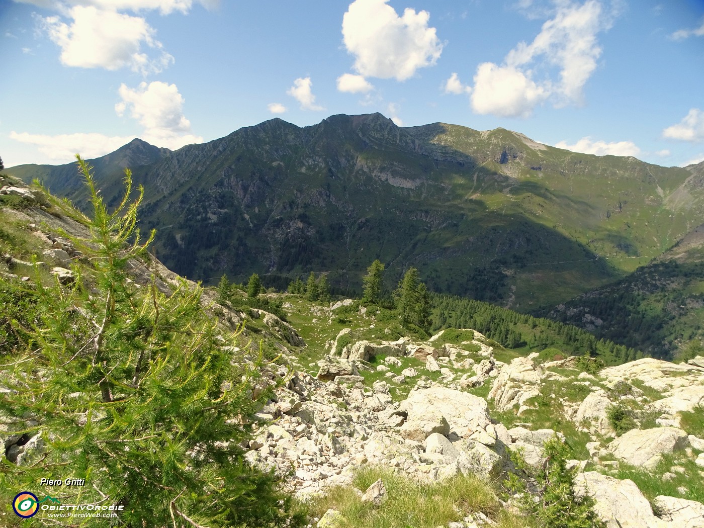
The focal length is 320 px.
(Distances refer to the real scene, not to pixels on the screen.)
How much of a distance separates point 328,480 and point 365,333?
139ft

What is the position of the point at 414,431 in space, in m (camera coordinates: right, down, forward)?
(2.74, 7.39, 13.91)

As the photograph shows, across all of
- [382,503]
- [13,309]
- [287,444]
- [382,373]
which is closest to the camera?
[13,309]

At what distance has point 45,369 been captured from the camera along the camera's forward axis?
4.82 meters

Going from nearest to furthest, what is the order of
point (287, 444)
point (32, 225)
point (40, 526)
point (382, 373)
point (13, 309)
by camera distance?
point (40, 526) < point (13, 309) < point (287, 444) < point (32, 225) < point (382, 373)

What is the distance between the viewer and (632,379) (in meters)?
23.8

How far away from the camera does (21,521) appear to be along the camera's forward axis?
4.85 metres

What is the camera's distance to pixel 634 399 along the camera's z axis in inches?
794

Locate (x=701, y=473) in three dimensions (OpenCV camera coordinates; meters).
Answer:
(13.81, 8.27, 12.46)

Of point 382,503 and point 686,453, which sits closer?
point 382,503

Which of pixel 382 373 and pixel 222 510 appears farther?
pixel 382 373

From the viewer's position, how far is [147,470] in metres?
4.41

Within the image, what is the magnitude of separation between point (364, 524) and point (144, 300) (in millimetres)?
6523

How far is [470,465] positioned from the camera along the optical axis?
10031 mm

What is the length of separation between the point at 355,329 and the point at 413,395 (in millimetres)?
35831

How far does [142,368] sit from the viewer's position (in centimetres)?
541

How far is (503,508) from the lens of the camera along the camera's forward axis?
803cm

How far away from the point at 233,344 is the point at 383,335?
44.7 meters

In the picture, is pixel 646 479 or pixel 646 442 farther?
pixel 646 442

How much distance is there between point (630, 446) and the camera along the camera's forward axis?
15.0 metres

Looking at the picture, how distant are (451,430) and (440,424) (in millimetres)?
1679

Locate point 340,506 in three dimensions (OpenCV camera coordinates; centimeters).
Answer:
(-27, 569, 741)

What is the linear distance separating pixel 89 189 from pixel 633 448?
22.1 meters
